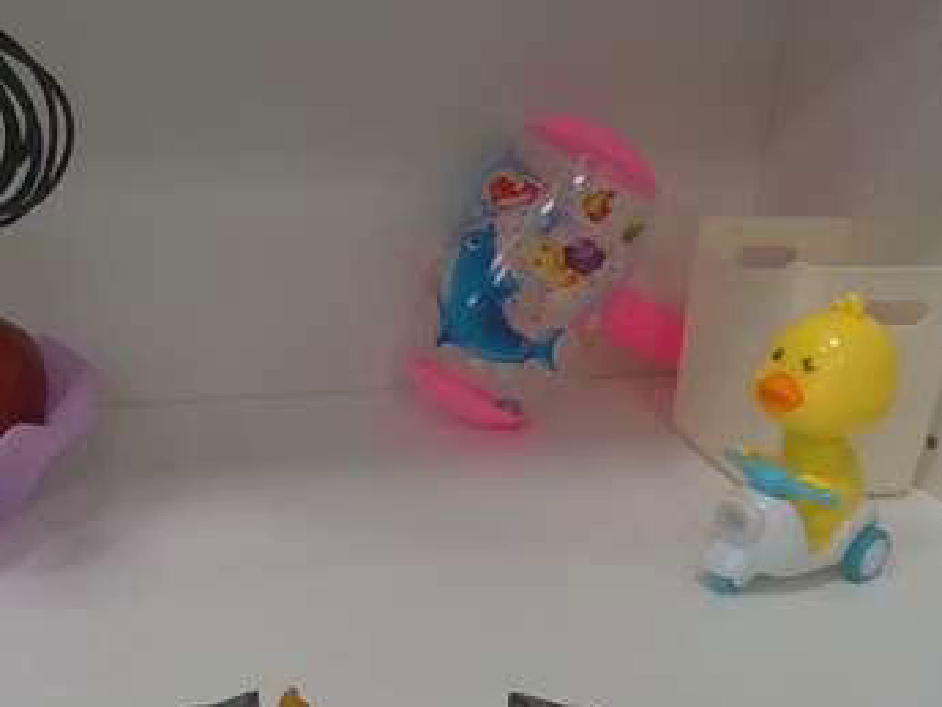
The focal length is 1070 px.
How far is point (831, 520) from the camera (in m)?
0.45
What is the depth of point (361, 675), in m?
0.40
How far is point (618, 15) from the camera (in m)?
0.60
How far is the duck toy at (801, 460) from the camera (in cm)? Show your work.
Physical size ~ 10.7 cm
Opposite edges: (797, 574), (806, 318)
Size in the image = sqrt((806 - 797)**2 + (574 - 318)**2) = 256 px
Distance = focal length * physical size / size in the image = 1070 * 10.7 / 256 = 44.7 cm
